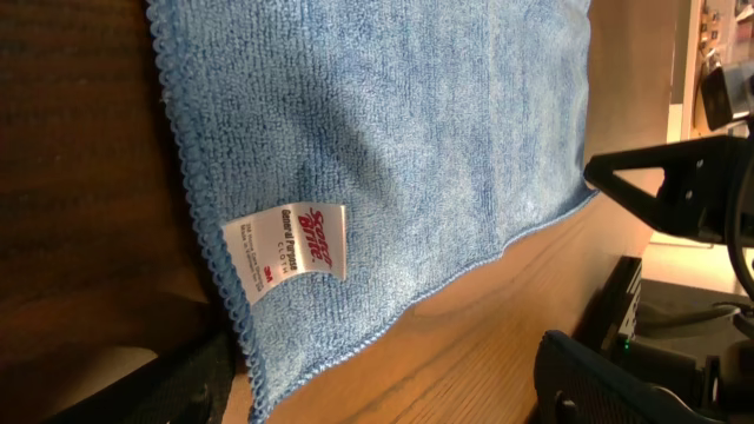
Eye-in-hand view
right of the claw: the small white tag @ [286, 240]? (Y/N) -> N
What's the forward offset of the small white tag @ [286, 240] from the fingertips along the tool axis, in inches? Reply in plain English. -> Depth-wise, along the approach, the small white tag @ [286, 240] lies in front of the fingers by 0.7 in.
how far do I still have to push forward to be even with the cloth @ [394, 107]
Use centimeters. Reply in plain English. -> Depth-wise, along the approach, the cloth @ [394, 107] lies in front of the fingers by 6.5 cm.
